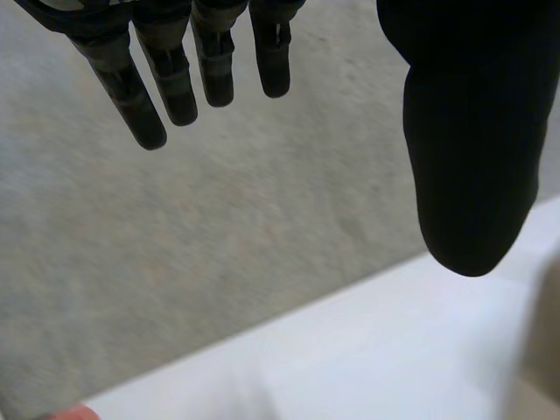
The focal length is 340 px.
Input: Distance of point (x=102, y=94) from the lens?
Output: 50.0 cm.
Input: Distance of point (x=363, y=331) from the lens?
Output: 51.8 cm.
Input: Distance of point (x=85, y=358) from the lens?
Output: 52.2 cm.
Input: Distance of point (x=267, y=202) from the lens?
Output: 57.6 cm.
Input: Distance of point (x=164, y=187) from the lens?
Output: 53.2 cm.
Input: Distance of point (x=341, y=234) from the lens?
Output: 61.5 cm.
